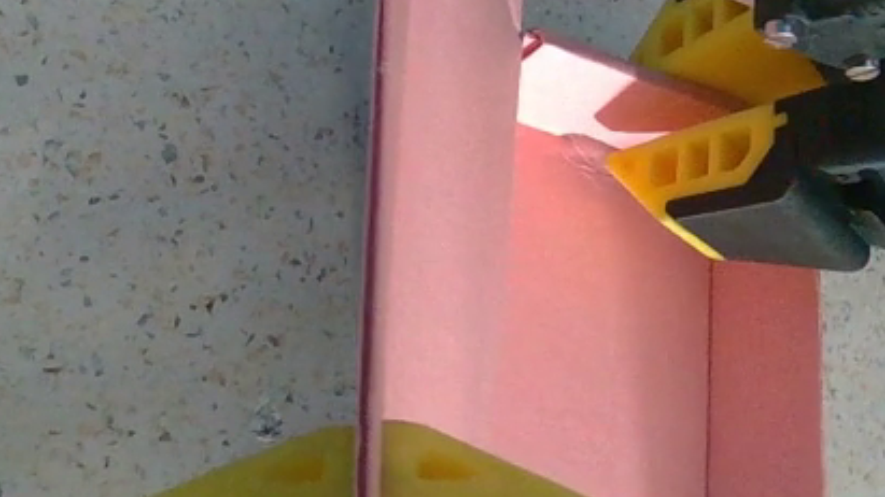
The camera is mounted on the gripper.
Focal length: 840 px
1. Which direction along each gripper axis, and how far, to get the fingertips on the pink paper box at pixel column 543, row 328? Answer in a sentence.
The fingertips will meet the pink paper box at pixel column 543, row 328 after a gripper-frame move of 2 inches to the right, 3 inches down and 5 inches forward.
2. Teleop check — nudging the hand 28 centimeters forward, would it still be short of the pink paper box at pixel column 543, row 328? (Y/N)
N
